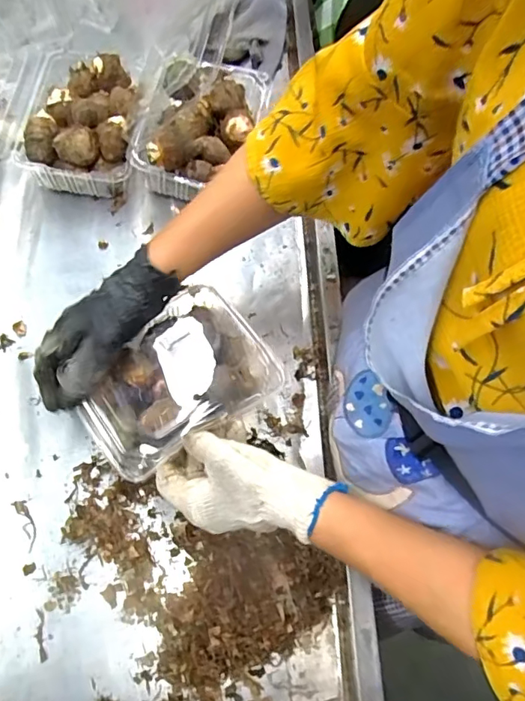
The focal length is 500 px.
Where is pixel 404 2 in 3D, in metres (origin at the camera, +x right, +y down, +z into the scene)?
(0.075, -0.191, 0.310)

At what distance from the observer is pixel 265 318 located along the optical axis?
55.2cm

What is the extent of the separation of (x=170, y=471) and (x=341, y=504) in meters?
0.14

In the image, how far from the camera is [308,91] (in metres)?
0.39

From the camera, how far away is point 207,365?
440 millimetres

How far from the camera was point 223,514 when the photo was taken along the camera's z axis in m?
0.37

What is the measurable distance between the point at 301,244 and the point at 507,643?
1.372 feet

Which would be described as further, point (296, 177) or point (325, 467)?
point (325, 467)

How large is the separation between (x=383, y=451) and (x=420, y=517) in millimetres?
51

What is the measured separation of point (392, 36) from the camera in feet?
1.05

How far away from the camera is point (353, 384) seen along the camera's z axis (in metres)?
0.40

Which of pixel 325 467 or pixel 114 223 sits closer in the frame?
pixel 325 467

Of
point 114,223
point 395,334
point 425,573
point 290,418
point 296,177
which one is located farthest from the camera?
point 114,223

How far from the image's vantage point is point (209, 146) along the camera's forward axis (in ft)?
1.80

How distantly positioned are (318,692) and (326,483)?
18.9 cm

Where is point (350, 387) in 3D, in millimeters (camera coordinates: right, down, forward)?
(64, 31, 405)

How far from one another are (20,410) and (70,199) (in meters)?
0.26

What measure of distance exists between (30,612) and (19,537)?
0.06 meters

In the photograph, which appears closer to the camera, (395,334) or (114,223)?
(395,334)

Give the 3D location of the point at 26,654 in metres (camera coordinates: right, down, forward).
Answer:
(-0.197, 0.255, 0.375)

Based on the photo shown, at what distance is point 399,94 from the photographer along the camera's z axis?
340 millimetres

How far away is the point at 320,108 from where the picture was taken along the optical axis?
0.38 meters

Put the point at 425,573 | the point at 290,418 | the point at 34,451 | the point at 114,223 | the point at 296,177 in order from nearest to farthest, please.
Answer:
the point at 425,573 < the point at 296,177 < the point at 34,451 < the point at 290,418 < the point at 114,223
